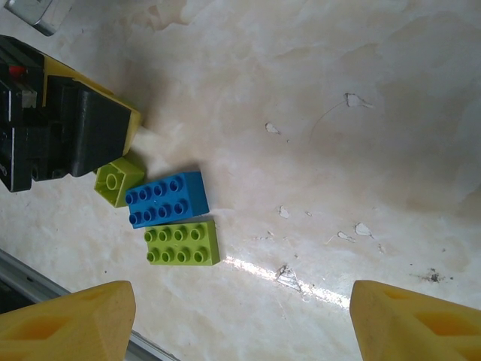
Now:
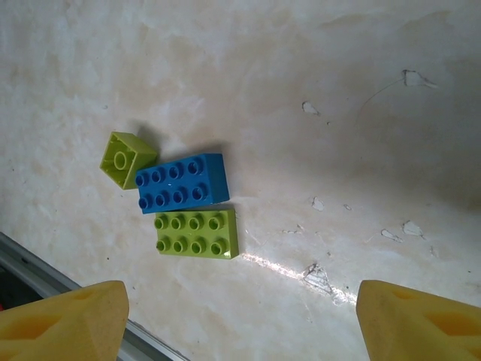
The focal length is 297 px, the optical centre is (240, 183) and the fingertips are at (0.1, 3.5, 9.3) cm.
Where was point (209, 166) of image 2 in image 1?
[188, 184]
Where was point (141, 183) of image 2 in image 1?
[130, 201]
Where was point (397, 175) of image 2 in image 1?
[347, 183]
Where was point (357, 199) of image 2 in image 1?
[316, 206]
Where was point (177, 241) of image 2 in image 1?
[165, 251]
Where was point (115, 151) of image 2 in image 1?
[106, 173]
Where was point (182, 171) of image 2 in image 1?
[165, 189]
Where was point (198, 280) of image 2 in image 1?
[186, 287]
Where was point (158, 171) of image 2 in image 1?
[144, 190]
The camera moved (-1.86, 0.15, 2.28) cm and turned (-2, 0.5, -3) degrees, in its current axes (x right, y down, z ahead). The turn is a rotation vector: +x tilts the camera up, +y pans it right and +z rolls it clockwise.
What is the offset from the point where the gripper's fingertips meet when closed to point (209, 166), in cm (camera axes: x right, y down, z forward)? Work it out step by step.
In image 1: (188, 184)
Lens distortion: small
Without the rotation = (188, 184) rotated by (2, -0.5, 3) degrees = (186, 171)
Parallax in x = 186 - 209 = -23 px
Pixels from centre = 186 - 240 = -54 px
Depth = (focal length * move right - pixels from centre * move ahead) / parallax = (297 * (-1.86) - (-54) * 2.28) / (-23) = (-552.42 - (-123.12)) / (-23) = -429.3 / (-23) = 18.7 cm
Right of the camera = (x - centre x) * depth / focal length = (209 - 240) * 18.7 / 297 = -2.0 cm
Down from the camera = (y - centre y) * depth / focal length = (166 - 183) * 18.7 / 297 = -1.1 cm
Offset = (right, down, depth) - fingertips = (-2.0, -1.1, 18.7) - (0.1, 3.5, 9.3) = (-2.1, -4.6, 9.4) cm
Between the fingers? no
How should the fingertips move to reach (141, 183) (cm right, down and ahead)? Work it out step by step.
In image 1: (130, 201)
Lens distortion: small, but the parallax is too slight for a reliable depth
Estimated depth: about 20.8 cm
Right of the camera = (x - centre x) * depth / focal length = (141 - 240) * 20.8 / 297 = -6.9 cm
Down from the camera = (y - centre y) * depth / focal length = (183 - 183) * 20.8 / 297 = 0.0 cm
Offset = (right, down, depth) - fingertips = (-6.9, 0.0, 20.8) - (0.1, 3.5, 9.3) = (-7.0, -3.5, 11.5) cm
Between the fingers? no
